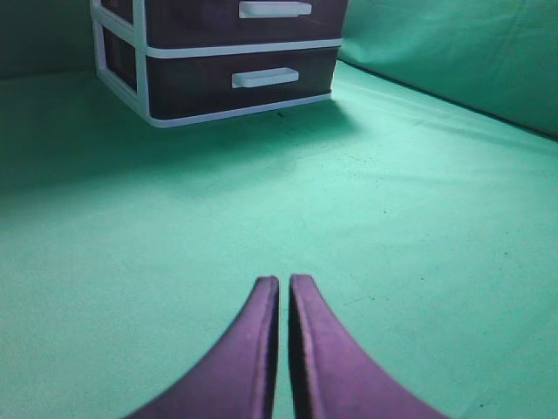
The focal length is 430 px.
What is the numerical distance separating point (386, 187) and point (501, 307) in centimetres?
20.0

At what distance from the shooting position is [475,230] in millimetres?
479

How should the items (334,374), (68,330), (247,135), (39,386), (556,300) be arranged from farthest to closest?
(247,135), (556,300), (68,330), (39,386), (334,374)

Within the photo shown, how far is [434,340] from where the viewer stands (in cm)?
33.5

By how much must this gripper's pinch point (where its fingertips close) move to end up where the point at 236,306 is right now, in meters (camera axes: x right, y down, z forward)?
(-0.035, 0.055, 0.215)

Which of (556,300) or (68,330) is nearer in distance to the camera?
(68,330)

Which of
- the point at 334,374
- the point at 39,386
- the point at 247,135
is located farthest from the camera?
the point at 247,135

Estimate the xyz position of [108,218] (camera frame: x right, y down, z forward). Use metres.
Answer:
(-0.160, 0.022, 0.406)

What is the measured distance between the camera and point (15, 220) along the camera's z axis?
0.383 metres

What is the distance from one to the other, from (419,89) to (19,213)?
0.758 m

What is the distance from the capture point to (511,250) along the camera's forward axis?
0.454 m

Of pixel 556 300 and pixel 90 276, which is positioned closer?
pixel 90 276

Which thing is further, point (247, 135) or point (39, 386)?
point (247, 135)

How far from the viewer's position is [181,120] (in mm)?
602

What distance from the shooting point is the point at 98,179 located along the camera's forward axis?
1.508 feet

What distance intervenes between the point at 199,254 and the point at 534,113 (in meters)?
0.644

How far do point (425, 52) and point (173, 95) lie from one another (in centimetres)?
51.8

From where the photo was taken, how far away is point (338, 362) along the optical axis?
76 millimetres

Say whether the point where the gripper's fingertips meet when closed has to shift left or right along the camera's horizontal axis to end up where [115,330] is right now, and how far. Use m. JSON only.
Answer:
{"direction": "left", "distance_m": 0.117}

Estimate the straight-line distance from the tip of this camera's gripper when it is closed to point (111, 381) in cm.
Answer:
20.2

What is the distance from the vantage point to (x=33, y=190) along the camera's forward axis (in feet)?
1.393

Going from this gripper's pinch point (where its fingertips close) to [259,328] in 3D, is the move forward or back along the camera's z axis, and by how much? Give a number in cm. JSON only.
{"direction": "back", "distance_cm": 3.3}

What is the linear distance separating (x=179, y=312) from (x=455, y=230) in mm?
310

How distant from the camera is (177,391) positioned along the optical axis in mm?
67

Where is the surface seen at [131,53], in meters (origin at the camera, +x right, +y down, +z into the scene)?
(-0.200, -0.192, 0.586)

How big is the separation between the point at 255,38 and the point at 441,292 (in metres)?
0.420

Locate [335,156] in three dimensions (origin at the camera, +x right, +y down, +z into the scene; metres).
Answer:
(0.077, -0.053, 0.589)
